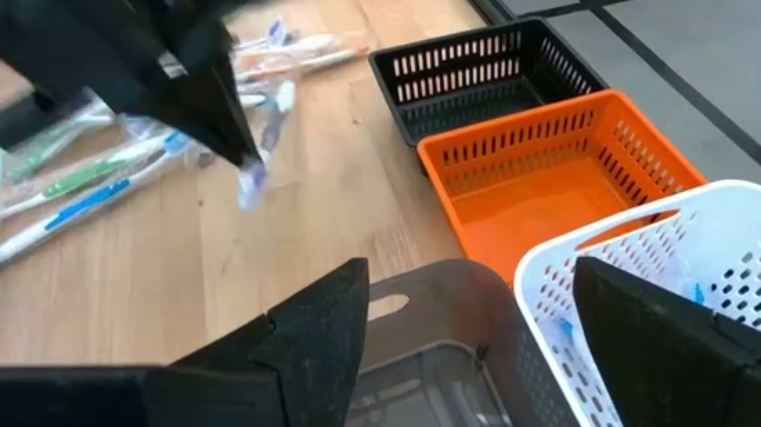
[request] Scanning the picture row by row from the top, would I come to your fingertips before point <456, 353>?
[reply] Yes.
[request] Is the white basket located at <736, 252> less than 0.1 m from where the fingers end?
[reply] no
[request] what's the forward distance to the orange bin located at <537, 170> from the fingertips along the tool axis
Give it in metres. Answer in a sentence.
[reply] The orange bin located at <537, 170> lies ahead of the gripper tips, along the gripper axis, by 0.228 m.
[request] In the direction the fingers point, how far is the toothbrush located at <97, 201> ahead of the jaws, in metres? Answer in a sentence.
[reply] Counting only the direction the gripper points, the toothbrush located at <97, 201> is ahead of the jaw tips by 0.209 m.
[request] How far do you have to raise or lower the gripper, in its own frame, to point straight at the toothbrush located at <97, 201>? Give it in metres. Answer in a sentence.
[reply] In the tool frame, the vertical correction needed to align with the toothbrush located at <97, 201> is 0.061 m down.
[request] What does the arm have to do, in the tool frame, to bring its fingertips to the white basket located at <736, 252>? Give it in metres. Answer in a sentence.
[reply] Measured from the fingertips in the gripper's own frame, the white basket located at <736, 252> lies 0.157 m to the right, 0.056 m down and 0.119 m forward.
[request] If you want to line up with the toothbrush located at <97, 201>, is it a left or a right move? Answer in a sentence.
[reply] With respect to the fingers, the toothbrush located at <97, 201> is located on the left.
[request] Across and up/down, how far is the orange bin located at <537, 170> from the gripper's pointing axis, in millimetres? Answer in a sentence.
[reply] To center the orange bin located at <537, 170> on the tool axis, the gripper moves 72 mm to the right and 43 mm down.
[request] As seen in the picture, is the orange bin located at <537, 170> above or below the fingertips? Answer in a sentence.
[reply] The orange bin located at <537, 170> appears above the fingertips in the picture.
